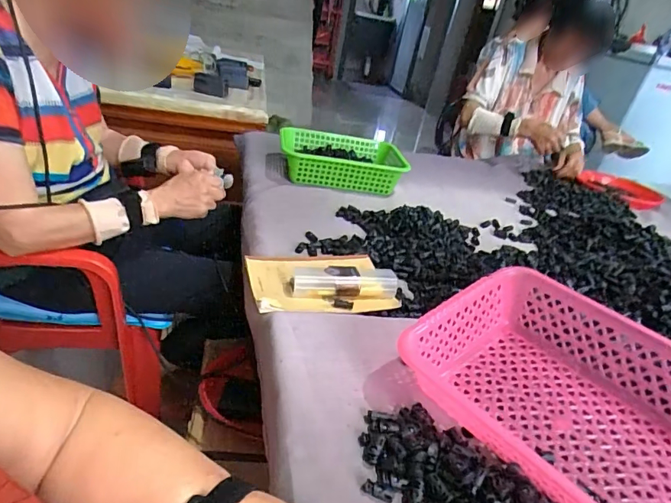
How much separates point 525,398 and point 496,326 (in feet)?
0.345

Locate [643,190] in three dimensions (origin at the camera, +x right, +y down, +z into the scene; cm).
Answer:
(92.5, -17.9, 142.5)

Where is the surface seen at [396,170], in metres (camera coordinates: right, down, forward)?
(0.136, -0.182, 1.050)

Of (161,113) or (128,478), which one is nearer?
(128,478)

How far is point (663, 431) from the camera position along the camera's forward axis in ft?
1.508

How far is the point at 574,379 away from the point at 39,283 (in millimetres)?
816

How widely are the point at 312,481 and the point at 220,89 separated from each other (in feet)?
5.873

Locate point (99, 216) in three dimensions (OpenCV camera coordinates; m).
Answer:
(-0.364, -0.053, 0.692)

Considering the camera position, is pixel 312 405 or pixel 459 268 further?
pixel 459 268

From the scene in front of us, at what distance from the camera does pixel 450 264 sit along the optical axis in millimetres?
797

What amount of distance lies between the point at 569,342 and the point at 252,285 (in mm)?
415

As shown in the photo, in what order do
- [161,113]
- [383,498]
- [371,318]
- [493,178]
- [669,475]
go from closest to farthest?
[383,498] < [669,475] < [371,318] < [493,178] < [161,113]

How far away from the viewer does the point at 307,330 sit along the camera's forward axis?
565mm

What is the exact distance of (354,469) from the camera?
1.343 feet

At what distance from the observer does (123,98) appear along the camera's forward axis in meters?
1.726

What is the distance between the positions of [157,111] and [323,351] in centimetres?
151.9

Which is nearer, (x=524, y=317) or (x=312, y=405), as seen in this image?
(x=312, y=405)

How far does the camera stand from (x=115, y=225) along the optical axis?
708mm

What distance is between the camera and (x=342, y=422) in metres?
0.453

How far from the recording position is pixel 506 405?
491 millimetres

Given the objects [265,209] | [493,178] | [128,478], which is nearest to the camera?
[128,478]

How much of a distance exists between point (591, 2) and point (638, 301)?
109.1 cm

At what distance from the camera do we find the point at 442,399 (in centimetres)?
50.7
